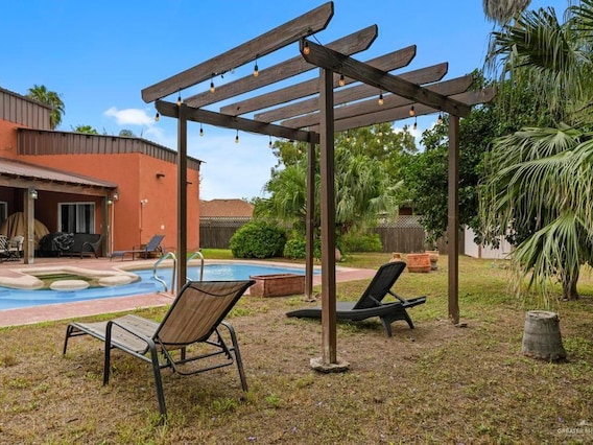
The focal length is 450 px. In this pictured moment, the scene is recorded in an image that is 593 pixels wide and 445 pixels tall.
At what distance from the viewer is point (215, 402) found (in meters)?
3.25

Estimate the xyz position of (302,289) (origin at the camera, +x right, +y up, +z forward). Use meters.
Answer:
(0.11, -1.29, 8.66)

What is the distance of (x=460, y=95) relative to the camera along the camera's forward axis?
19.1ft

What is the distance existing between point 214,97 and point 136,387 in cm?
338

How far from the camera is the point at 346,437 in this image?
9.10ft

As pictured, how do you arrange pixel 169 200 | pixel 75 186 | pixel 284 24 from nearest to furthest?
pixel 284 24, pixel 75 186, pixel 169 200

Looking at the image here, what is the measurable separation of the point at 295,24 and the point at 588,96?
2.97m

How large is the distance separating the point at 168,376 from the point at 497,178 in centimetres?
393

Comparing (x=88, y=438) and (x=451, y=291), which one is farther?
(x=451, y=291)

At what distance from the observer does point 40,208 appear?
1722 cm

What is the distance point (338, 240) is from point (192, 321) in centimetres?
1293

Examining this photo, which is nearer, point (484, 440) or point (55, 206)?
point (484, 440)

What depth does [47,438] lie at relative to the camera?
2682 mm

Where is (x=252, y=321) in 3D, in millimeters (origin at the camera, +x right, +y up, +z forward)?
(-598, -1326, 6043)

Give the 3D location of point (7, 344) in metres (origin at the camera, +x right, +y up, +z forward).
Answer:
(-3.07, -1.29, 4.70)

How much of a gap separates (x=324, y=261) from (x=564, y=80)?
8.94 ft

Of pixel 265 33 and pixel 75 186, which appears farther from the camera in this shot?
pixel 75 186

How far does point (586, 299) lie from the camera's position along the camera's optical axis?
8.00 metres

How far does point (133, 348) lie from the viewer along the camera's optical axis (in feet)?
11.2

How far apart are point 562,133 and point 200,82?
4.00 metres

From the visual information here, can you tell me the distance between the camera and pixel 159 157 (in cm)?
1789

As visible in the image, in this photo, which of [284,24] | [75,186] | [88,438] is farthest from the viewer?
[75,186]

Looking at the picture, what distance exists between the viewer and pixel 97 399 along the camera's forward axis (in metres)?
3.28
